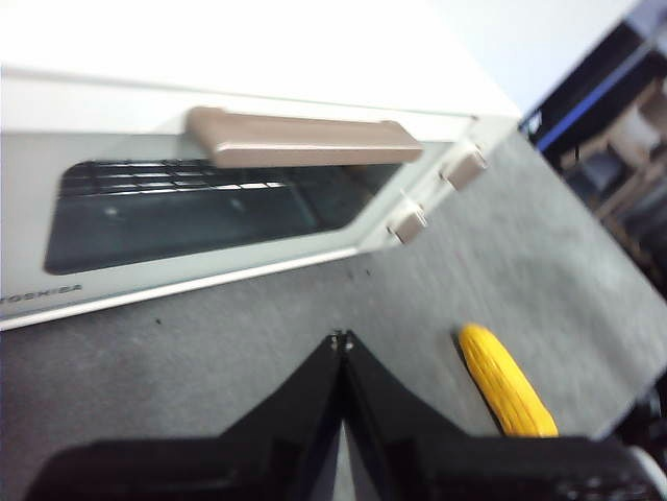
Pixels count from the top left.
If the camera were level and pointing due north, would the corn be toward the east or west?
east
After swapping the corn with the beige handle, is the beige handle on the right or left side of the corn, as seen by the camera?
right
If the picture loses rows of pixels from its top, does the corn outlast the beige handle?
yes
